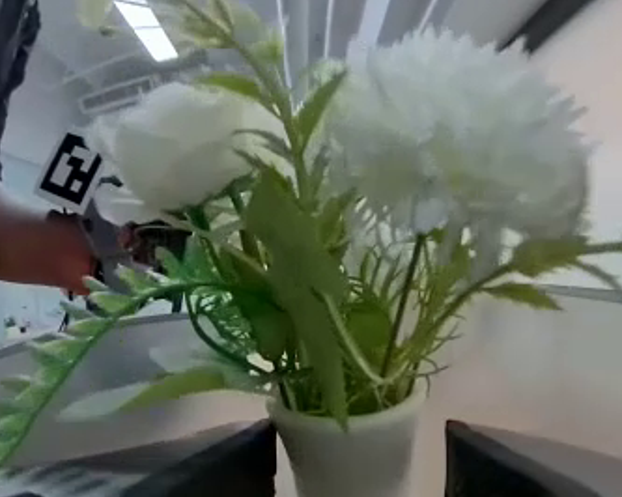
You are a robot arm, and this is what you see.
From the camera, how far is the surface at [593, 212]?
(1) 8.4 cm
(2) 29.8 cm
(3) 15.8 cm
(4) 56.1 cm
4

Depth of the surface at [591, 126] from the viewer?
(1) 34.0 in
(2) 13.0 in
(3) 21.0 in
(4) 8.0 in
3

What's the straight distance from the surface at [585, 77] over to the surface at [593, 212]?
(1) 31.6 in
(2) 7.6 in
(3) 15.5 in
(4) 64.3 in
3

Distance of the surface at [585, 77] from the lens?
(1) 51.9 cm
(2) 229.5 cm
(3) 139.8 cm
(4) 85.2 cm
1

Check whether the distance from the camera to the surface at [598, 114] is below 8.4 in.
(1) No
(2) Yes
1

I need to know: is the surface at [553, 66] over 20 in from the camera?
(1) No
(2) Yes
2

